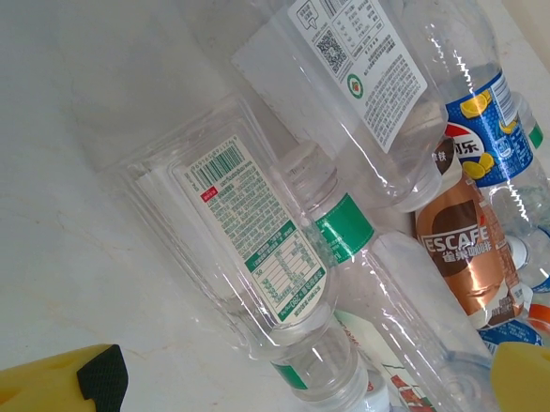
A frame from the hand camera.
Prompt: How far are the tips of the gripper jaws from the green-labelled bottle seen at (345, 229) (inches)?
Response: 3.9 in.

